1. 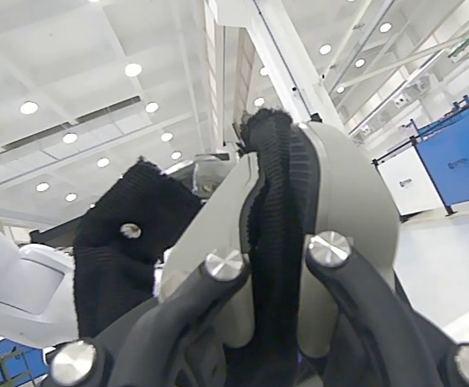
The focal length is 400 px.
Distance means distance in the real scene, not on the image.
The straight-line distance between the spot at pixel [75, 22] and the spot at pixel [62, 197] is 3.14 m.
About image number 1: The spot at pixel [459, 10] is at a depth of 4.89 m.
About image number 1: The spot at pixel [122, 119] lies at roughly 6.36 m from the camera.
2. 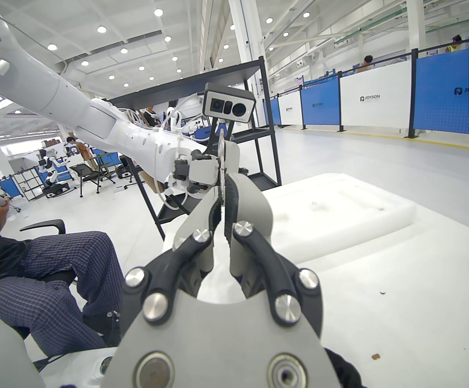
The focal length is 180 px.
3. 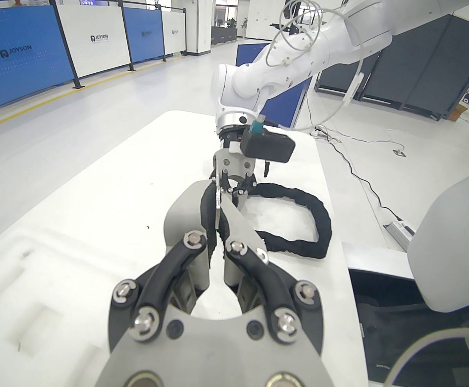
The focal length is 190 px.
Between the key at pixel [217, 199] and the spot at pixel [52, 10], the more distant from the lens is the spot at pixel [52, 10].
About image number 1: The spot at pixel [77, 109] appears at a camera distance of 5.94 m.
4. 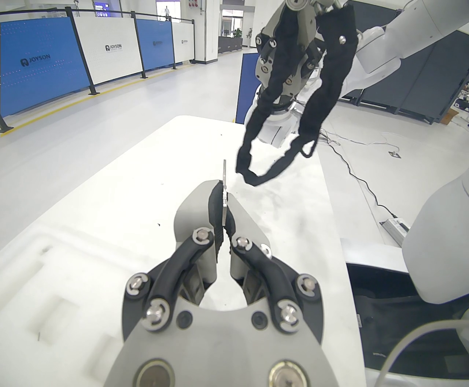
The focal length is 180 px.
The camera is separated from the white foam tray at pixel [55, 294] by 0.21 m.
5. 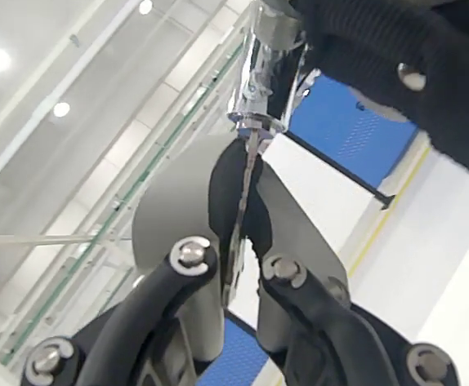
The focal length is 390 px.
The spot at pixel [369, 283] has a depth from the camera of 2.42 m.
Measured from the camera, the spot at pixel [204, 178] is 0.11 m away.
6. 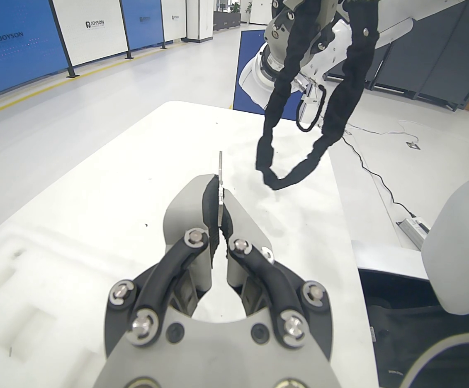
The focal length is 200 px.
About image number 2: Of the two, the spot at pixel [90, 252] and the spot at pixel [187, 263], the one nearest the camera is the spot at pixel [187, 263].
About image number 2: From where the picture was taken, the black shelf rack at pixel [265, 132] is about 0.87 m away.
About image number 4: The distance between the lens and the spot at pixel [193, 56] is 4.88 m.
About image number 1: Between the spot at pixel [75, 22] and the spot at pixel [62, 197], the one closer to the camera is the spot at pixel [75, 22].
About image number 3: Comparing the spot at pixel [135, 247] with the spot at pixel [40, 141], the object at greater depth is the spot at pixel [40, 141].
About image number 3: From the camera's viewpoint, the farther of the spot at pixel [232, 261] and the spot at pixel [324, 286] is the spot at pixel [324, 286].
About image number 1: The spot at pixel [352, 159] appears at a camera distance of 0.11 m.
